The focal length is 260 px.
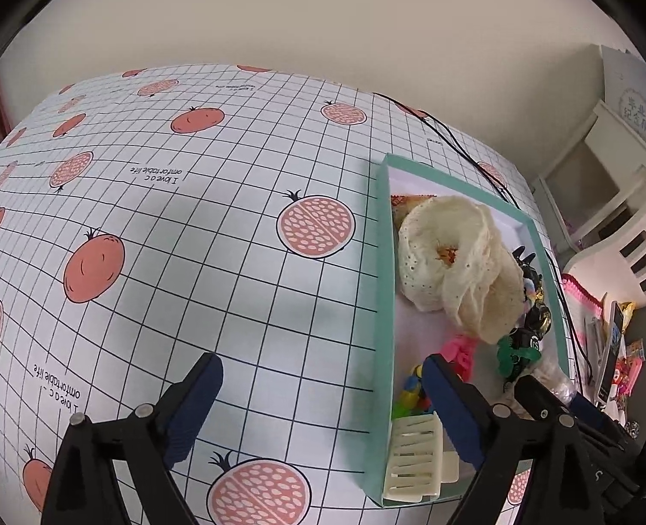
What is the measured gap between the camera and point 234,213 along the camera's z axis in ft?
0.69

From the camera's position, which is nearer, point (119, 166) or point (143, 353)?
point (143, 353)

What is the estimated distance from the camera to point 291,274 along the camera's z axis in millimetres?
193

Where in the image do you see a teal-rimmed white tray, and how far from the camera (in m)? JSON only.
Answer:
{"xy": [387, 289], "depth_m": 0.178}

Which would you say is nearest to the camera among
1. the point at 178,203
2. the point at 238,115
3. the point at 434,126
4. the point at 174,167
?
the point at 178,203

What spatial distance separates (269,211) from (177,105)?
0.25 meters

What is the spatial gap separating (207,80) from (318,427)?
499 millimetres

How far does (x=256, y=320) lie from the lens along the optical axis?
0.559 feet

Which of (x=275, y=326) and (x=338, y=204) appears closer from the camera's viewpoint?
(x=275, y=326)

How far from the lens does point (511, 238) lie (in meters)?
0.28

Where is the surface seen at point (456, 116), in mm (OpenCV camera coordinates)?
(270, -305, 428)

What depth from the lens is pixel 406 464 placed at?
104 mm

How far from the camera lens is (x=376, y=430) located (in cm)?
13.8

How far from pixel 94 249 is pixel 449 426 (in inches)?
10.67

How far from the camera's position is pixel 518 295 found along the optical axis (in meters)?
0.17

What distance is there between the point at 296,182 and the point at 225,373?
0.18 meters

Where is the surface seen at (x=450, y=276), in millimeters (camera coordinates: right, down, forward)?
(83, 8, 157)

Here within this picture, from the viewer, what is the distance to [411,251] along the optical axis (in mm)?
179
